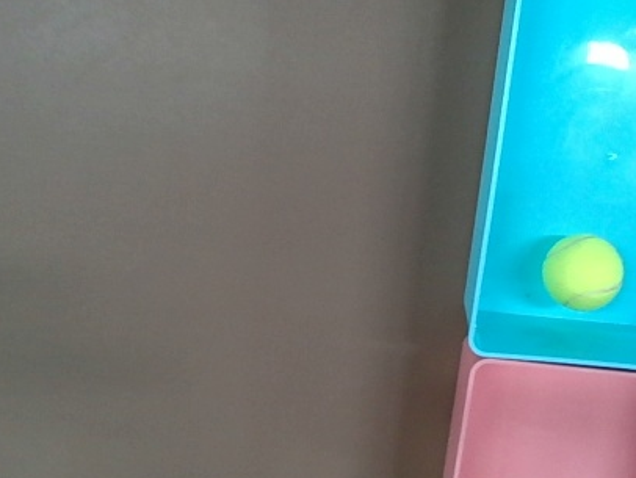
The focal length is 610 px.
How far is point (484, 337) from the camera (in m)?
0.51
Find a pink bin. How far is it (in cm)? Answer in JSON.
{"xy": [624, 461], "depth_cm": 60.7}
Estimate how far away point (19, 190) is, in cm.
54.8
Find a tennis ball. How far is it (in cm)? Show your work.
Pixel: (583, 267)
Endpoints: (542, 272), (622, 272)
Size in pixels = 622 − 542 = 80 px
Physical size ≈ 6.4 cm
Depth = focal length × physical size ÷ size in pixels = 610 × 6.4 ÷ 80 = 48.8 cm
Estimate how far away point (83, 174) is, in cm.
54.3
